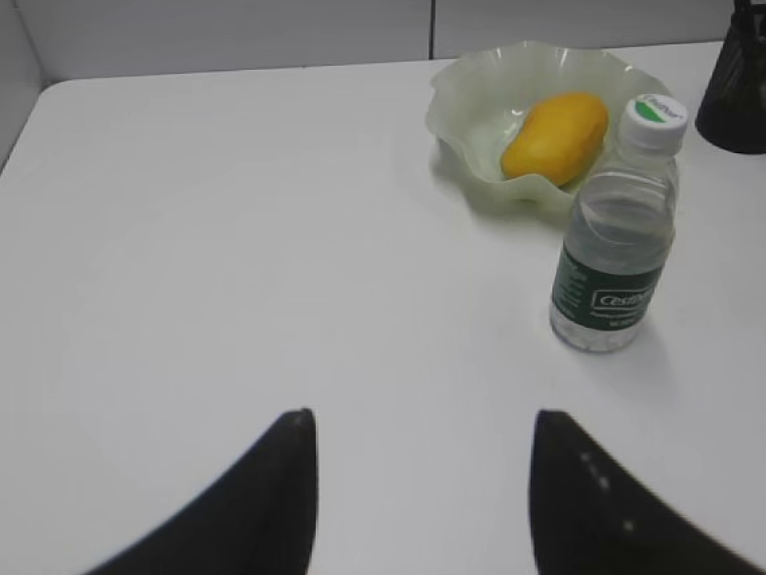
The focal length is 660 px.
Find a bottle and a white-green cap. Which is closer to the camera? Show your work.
Bottle: at (617, 243), depth ≈ 36.5 cm
White-green cap: at (653, 122), depth ≈ 32.1 cm
Depths: 32.1 < 36.5
Answer: white-green cap
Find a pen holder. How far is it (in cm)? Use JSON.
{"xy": [761, 82], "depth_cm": 54.3}
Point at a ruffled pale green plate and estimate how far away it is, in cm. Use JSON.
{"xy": [485, 93], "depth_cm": 60.6}
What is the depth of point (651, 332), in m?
0.445
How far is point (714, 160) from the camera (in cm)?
58.0
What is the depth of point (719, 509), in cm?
36.0
